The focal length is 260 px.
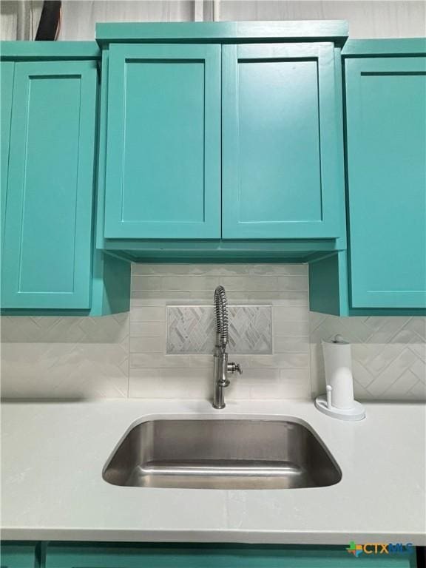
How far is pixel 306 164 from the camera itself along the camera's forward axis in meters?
0.87

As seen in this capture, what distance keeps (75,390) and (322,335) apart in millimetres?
1124

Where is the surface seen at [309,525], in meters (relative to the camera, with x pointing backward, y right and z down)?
(-0.54, 0.20, 0.49)

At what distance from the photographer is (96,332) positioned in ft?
3.92

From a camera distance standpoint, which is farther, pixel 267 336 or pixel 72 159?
pixel 267 336

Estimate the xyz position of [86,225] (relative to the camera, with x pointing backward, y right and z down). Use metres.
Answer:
(-0.92, -0.44, -0.20)

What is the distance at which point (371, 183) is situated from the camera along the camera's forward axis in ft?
2.99

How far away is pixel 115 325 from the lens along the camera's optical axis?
119 cm

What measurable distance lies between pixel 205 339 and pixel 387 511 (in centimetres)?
77

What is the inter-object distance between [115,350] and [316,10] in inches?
75.0

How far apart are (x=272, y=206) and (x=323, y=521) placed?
2.66 ft

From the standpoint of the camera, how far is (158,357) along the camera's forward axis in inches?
46.6

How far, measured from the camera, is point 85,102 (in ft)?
3.08

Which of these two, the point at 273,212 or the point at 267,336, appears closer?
the point at 273,212

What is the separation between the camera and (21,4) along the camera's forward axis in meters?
1.28

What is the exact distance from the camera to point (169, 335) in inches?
46.8

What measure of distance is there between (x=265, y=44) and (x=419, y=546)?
1.44 m

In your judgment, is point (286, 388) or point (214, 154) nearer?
point (214, 154)

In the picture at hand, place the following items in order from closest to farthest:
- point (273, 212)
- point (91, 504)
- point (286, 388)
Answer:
point (91, 504), point (273, 212), point (286, 388)

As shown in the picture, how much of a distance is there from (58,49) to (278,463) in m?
1.73

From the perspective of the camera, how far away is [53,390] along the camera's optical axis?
46.3 inches

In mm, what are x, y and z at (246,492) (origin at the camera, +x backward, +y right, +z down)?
(-633, 80, 497)

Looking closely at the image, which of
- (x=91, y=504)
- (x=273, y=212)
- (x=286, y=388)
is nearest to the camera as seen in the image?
(x=91, y=504)
